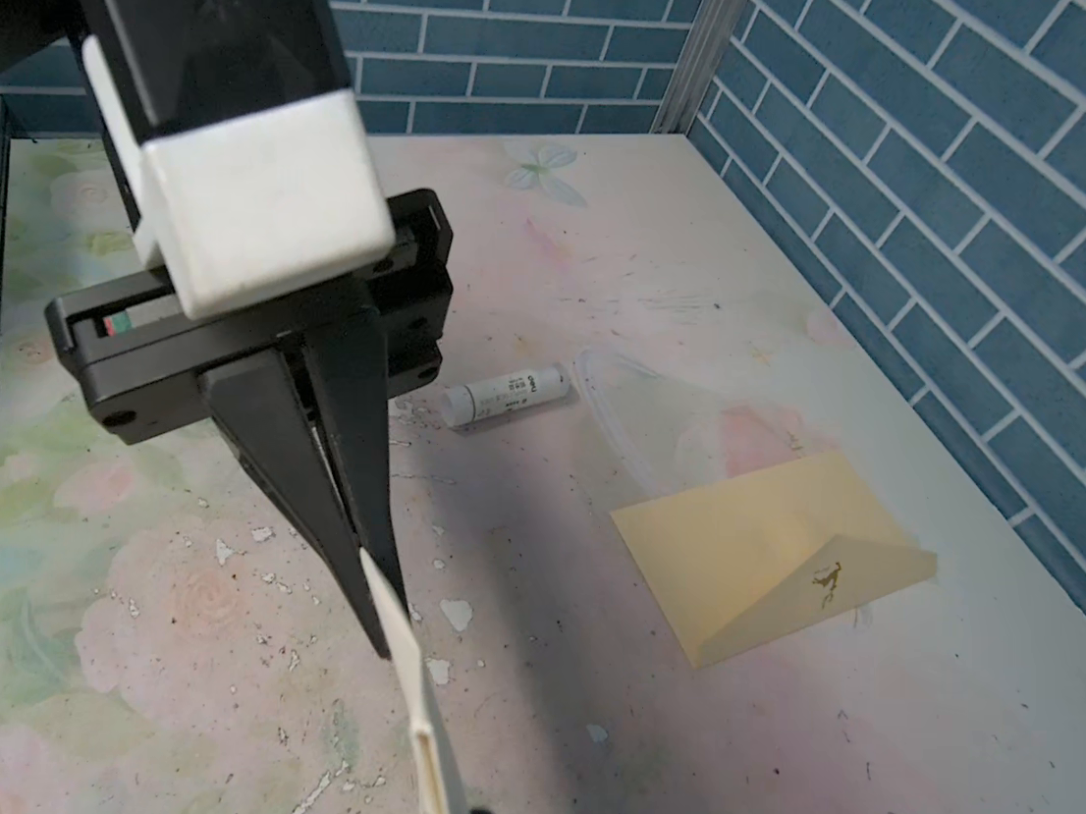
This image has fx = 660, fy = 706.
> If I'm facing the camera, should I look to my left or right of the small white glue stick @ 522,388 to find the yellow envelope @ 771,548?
left
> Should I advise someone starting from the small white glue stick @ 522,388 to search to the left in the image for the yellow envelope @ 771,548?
no
